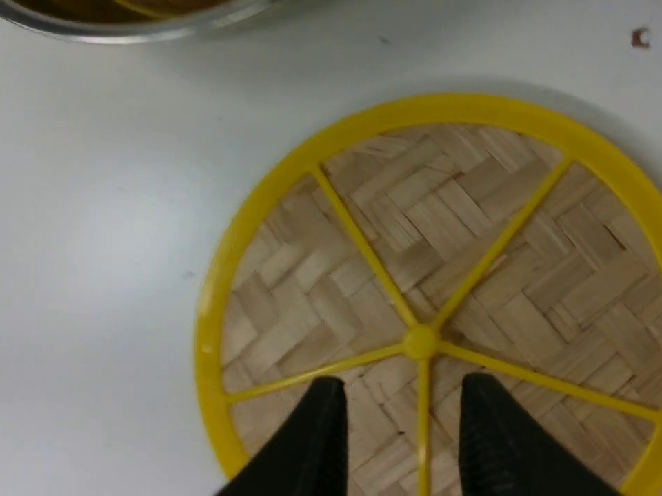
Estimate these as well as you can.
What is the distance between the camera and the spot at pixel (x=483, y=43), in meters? Depth: 0.296 m.
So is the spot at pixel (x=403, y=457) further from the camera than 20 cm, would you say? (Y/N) Y
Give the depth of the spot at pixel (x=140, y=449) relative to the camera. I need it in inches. About 12.6 in.
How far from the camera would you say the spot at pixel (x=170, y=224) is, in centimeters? Approximately 33.0 cm.
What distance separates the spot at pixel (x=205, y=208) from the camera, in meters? The spot at pixel (x=205, y=208) sits about 0.326 m away.
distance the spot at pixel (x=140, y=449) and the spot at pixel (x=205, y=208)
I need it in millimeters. I'd say 125 mm.
